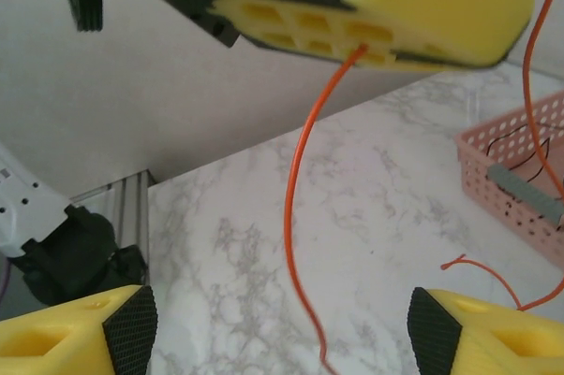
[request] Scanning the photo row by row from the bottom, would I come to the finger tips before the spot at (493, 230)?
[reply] Yep
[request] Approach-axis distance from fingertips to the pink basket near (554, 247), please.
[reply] 20.6cm
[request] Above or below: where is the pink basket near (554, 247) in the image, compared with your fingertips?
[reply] Above
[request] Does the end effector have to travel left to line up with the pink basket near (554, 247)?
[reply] Nope
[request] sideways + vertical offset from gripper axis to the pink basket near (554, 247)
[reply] Right 25.2cm; down 14.6cm
